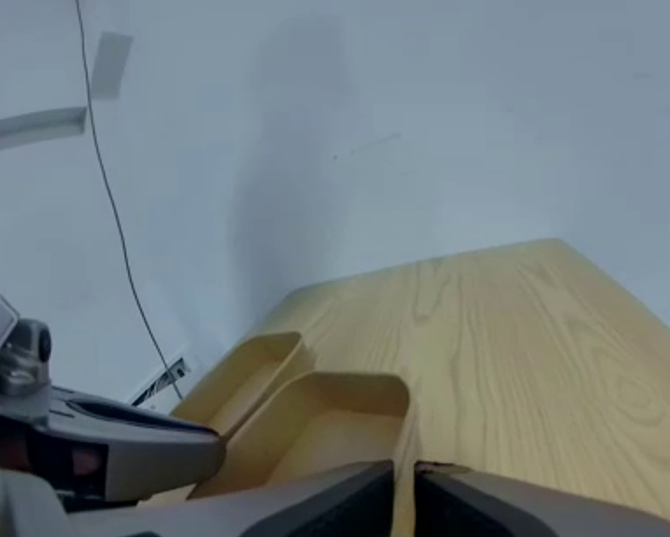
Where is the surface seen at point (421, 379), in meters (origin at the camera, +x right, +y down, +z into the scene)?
(0.073, 0.096, 0.205)

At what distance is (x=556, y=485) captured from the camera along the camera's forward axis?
7.6 cm

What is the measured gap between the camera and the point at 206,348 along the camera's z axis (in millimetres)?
826

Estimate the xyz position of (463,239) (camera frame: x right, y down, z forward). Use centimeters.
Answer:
(24.2, -6.4, 47.2)

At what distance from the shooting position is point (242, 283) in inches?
28.13

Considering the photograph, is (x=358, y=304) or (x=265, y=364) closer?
(x=265, y=364)

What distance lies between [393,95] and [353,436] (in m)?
0.525

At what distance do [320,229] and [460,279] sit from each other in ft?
1.053

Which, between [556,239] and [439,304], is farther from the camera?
[556,239]

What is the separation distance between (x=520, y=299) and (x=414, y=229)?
0.277 meters

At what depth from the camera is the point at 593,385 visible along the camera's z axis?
0.384 feet

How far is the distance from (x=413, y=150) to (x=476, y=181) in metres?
0.127

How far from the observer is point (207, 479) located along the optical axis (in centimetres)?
13.8

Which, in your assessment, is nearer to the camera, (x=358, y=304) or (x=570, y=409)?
(x=570, y=409)

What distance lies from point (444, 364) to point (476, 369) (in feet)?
0.101

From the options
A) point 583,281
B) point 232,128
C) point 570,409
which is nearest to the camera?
point 570,409

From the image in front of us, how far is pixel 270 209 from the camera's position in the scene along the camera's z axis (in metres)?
0.614

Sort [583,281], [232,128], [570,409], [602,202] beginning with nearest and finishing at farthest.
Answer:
[570,409], [583,281], [602,202], [232,128]

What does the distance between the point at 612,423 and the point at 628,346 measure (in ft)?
0.293

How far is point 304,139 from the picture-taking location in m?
0.538

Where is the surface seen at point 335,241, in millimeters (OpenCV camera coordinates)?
(1, -58, 578)

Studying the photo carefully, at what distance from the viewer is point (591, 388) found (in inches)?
4.54

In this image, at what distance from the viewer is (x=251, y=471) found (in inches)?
5.65
